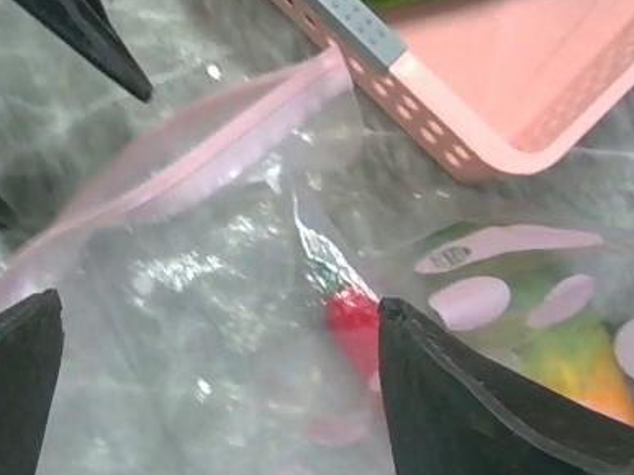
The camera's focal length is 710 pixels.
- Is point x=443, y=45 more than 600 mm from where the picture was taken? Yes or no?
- No
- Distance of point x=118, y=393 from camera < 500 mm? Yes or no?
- Yes
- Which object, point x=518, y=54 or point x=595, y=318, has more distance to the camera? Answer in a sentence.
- My answer is point x=518, y=54.
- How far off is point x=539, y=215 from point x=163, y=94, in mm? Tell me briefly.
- Looks like 186 mm.
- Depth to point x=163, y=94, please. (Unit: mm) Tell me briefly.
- About 334 mm.
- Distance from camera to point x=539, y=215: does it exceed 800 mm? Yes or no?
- No
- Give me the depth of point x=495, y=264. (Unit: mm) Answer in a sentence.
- It's about 252 mm away.
